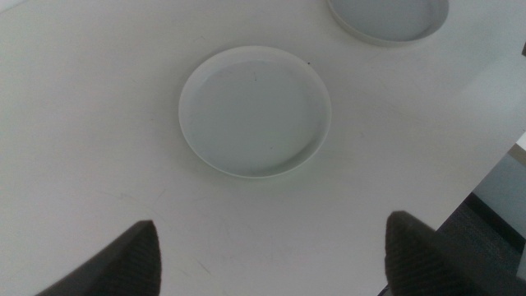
Teleop here, how wide is the pale bowl so I can set the jaws?
Answer:
189 mm
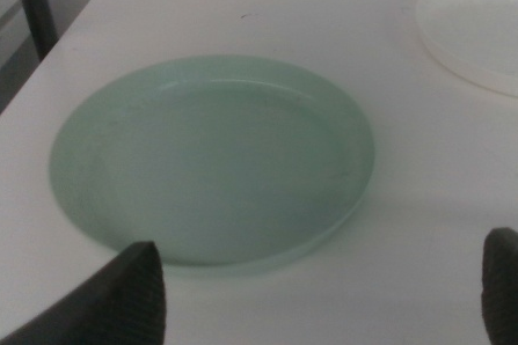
Teleop here, how wide is the mint green bowl so I can set the jaws?
Answer:
186 mm
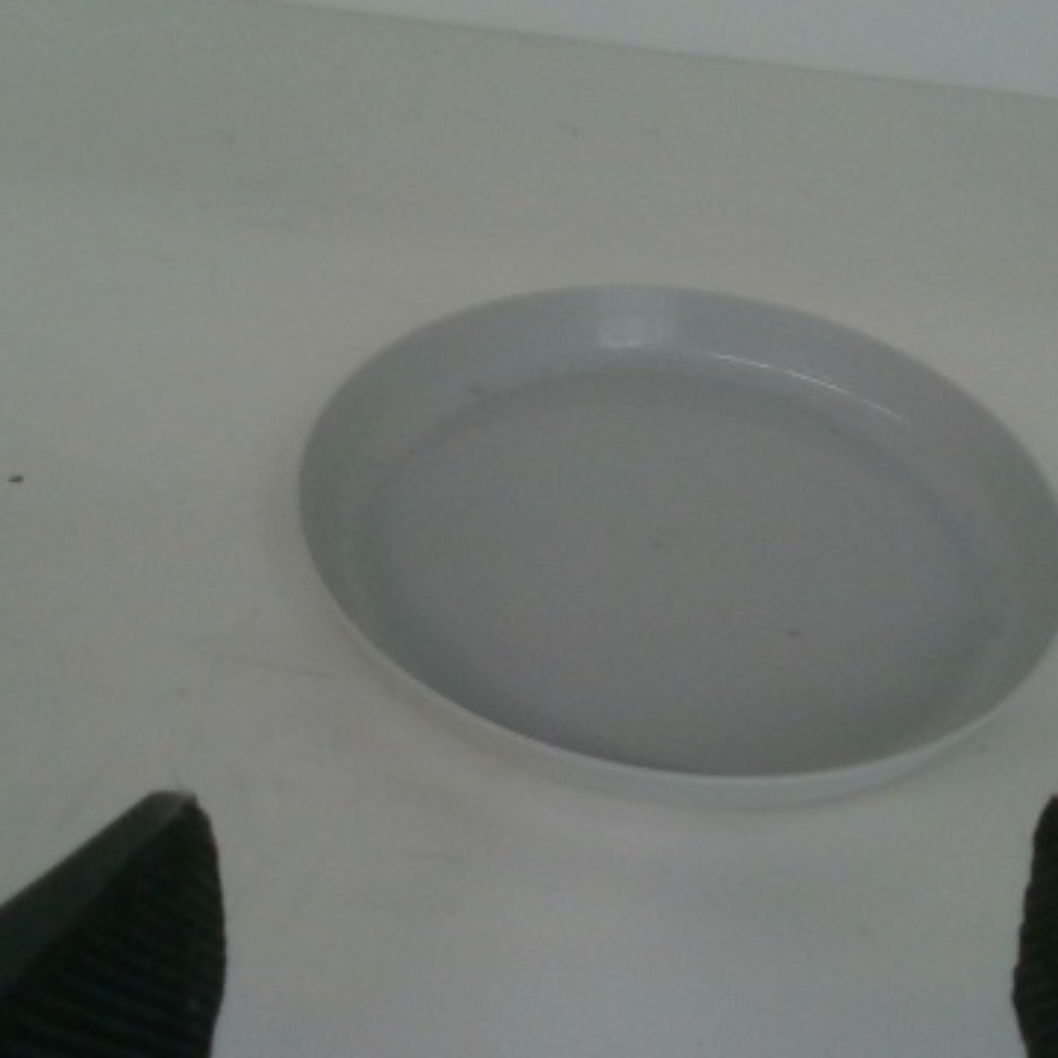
Teleop here, how wide is the grey bowl so I can set the jaws?
Answer:
178 mm
